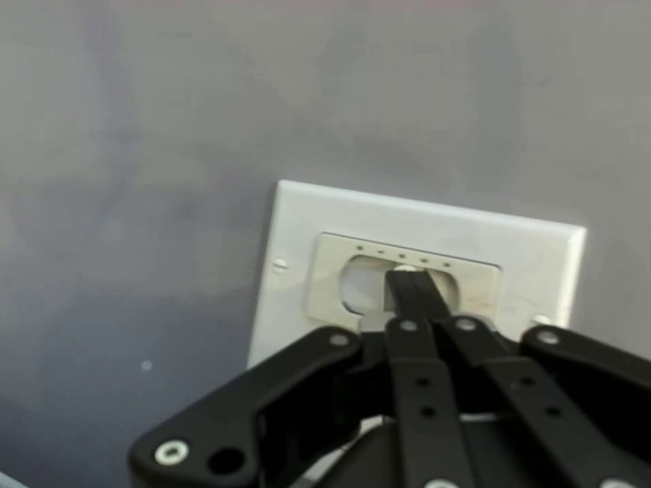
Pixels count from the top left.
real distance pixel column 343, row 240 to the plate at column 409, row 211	0.027 meters
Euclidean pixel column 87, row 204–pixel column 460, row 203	0.175 meters
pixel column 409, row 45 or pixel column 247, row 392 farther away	pixel column 409, row 45
